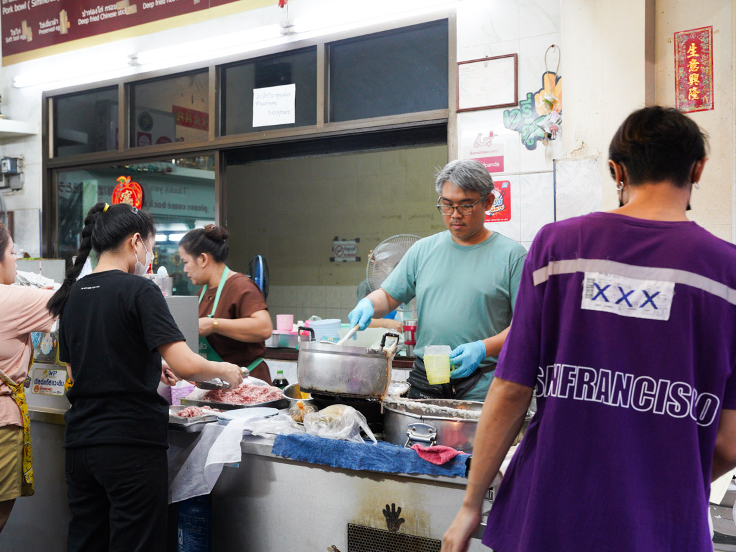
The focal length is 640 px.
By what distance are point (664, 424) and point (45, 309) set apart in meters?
2.36

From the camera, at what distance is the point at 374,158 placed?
25.6 ft

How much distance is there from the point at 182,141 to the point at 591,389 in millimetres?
4756

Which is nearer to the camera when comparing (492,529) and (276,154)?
(492,529)

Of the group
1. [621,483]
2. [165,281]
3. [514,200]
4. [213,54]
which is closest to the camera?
[621,483]

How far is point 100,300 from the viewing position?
2.06 m

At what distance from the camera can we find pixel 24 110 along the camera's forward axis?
234 inches

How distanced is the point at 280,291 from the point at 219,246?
4.60 meters

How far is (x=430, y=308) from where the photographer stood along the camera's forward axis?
8.80 feet

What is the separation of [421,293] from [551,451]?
1.50 m

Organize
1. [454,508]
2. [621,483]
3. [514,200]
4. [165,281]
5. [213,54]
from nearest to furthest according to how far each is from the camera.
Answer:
[621,483], [454,508], [165,281], [514,200], [213,54]

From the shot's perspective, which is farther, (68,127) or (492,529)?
(68,127)

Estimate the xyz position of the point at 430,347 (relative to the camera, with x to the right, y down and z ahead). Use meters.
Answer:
(0.23, 0.26, 2.32)

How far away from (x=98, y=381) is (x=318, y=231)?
6.17m

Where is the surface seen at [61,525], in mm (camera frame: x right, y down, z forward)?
(-1350, 1101, 2802)

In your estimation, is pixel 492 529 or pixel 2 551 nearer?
pixel 492 529

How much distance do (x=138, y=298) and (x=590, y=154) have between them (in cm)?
258

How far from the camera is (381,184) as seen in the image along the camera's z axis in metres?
7.78

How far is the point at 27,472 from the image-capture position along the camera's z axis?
2.65 meters

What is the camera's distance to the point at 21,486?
2641 mm

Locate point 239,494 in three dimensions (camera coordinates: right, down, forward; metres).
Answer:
(-0.49, 0.83, 2.41)

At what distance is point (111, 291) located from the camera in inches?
81.1

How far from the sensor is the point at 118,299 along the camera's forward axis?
2.05m
